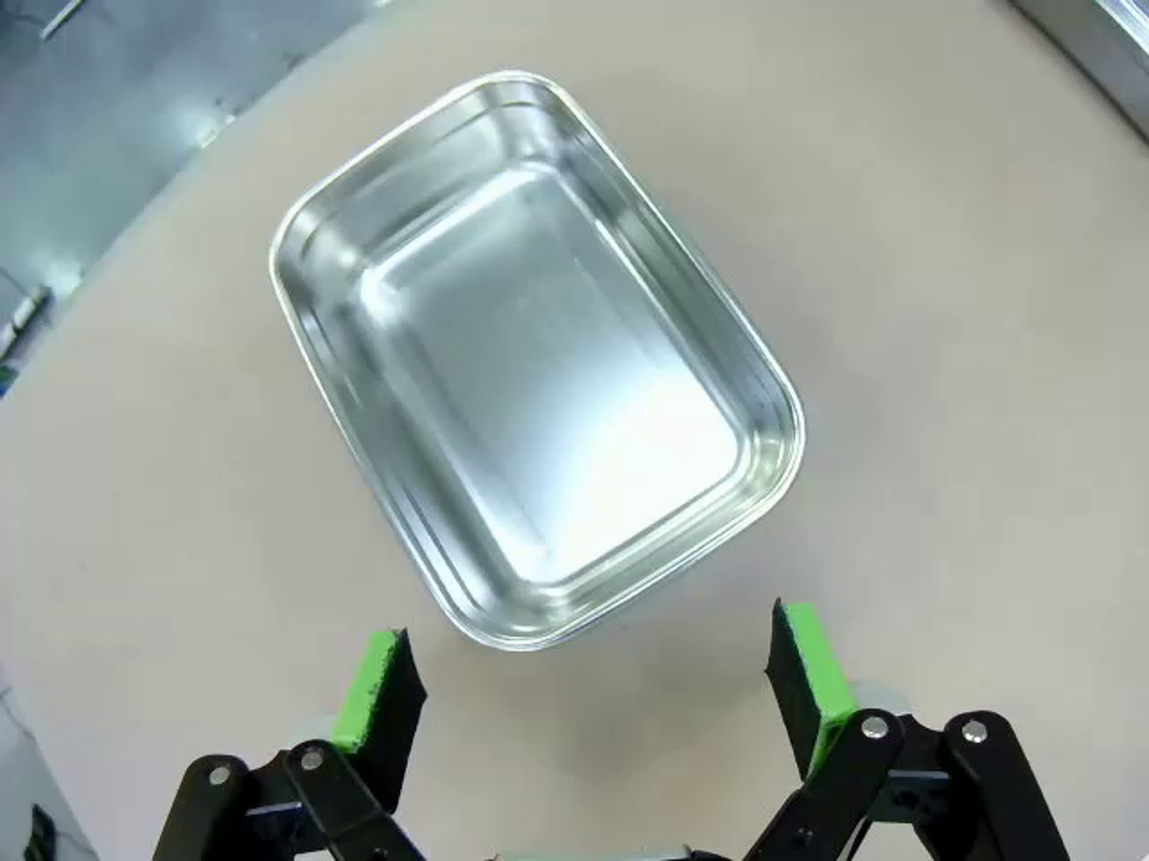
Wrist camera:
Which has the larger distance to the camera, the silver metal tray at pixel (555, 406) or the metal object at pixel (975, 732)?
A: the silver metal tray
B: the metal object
A: the silver metal tray
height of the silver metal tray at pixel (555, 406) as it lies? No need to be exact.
5 cm
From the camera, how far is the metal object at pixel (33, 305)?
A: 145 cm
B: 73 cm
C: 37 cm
A: 145 cm
